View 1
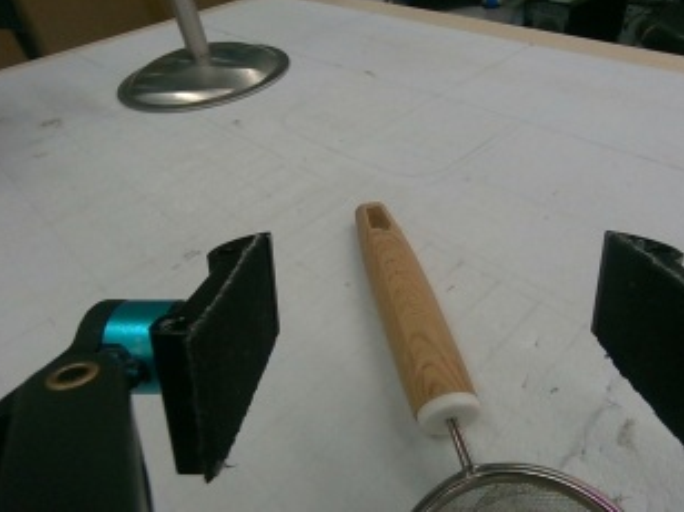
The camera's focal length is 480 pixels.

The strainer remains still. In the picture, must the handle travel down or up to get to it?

down

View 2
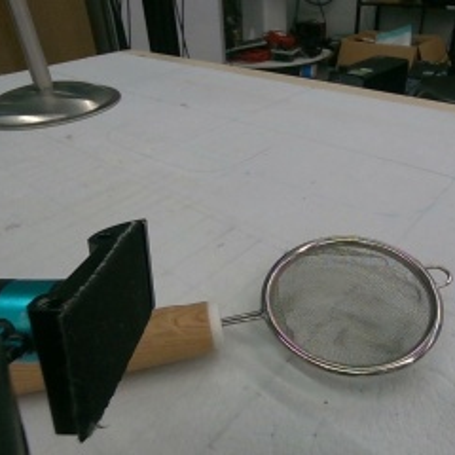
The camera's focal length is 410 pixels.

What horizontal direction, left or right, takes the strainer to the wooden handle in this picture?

left

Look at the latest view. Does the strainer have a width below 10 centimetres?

Yes.

